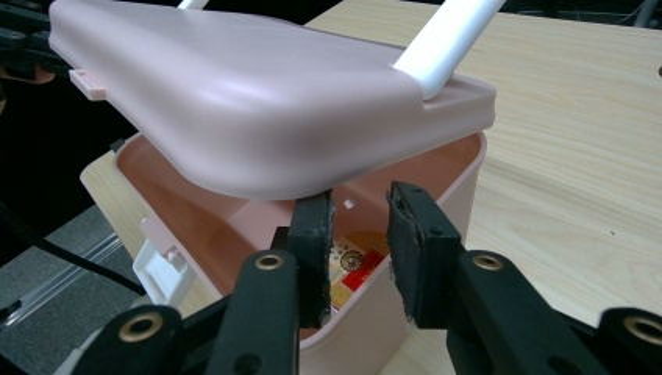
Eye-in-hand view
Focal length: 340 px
lid position in the image ... (234, 100)
point (575, 222) camera distance ... 270 millimetres
depth to point (517, 227) ... 278 millimetres
